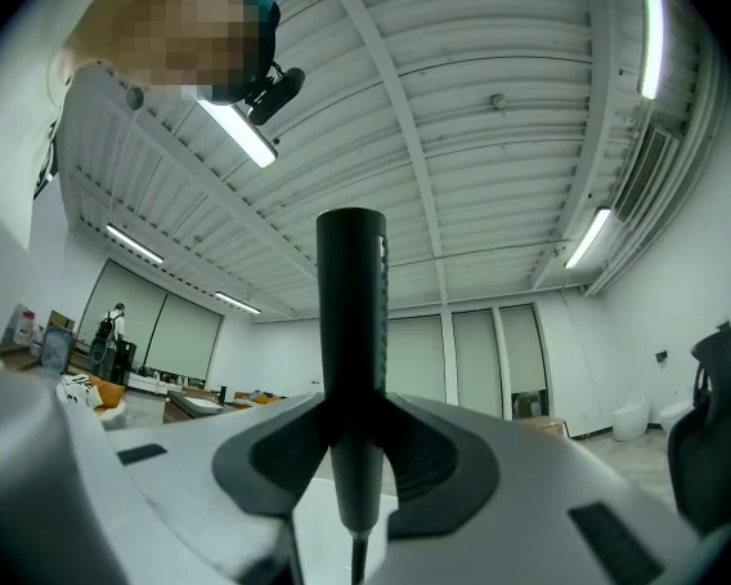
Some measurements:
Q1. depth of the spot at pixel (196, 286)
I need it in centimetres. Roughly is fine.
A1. 430 cm.

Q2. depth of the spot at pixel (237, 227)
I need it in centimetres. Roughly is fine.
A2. 243 cm.

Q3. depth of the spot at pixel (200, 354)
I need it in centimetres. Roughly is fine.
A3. 423 cm.

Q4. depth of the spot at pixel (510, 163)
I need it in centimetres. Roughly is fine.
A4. 146 cm.

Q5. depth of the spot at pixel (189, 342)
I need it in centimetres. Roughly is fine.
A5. 405 cm.

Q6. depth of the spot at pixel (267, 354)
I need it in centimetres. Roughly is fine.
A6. 518 cm.

